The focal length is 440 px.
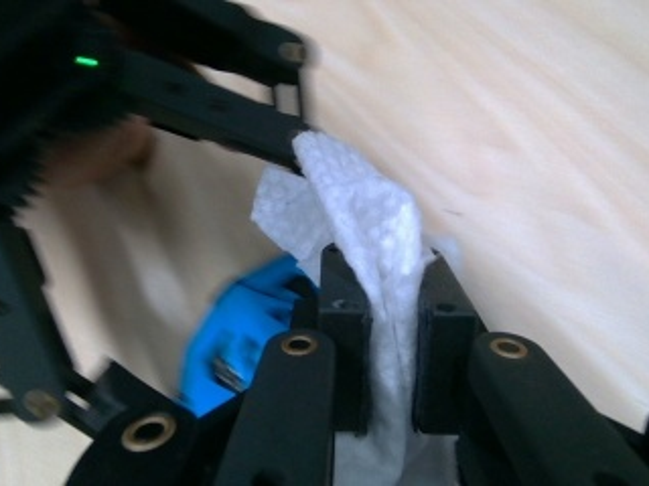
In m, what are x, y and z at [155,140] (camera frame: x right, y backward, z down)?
(-0.073, -0.192, -0.044)

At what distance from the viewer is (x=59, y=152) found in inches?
5.13

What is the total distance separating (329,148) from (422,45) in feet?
0.382

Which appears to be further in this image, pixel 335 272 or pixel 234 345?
pixel 234 345

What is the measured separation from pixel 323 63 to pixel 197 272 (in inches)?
4.20

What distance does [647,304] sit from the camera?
0.127 meters

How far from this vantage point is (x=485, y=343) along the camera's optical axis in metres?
0.069

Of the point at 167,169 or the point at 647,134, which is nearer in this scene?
the point at 647,134

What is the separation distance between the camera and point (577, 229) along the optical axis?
141mm

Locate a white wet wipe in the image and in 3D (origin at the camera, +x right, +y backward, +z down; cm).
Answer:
(366, 229), at (0.9, -9.4, -0.3)

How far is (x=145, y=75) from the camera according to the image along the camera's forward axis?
10.0 cm

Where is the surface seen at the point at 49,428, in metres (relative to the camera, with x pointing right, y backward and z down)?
(-0.089, -0.143, 0.060)

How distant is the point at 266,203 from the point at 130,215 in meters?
0.091

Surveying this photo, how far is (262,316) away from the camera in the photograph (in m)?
0.118

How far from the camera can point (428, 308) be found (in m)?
0.076

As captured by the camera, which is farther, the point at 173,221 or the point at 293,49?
the point at 173,221

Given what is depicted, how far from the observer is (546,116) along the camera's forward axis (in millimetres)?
162

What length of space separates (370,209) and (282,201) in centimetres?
2.3

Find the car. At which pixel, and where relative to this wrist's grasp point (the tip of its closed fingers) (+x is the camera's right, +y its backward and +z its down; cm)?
(236,335), offset (-3.6, -1.0, 1.7)
